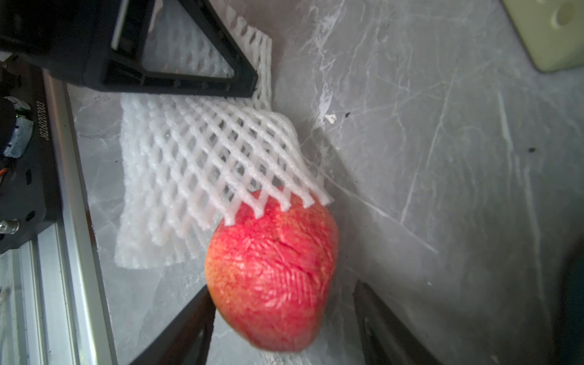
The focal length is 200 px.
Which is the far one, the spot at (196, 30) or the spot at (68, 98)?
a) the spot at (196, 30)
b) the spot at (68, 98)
b)
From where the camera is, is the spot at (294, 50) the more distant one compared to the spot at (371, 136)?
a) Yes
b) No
a)
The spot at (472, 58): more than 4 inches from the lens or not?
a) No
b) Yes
b)
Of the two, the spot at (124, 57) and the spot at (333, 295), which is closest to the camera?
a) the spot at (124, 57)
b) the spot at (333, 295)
a)
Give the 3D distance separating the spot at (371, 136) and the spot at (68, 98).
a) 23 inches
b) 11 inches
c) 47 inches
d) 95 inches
b)
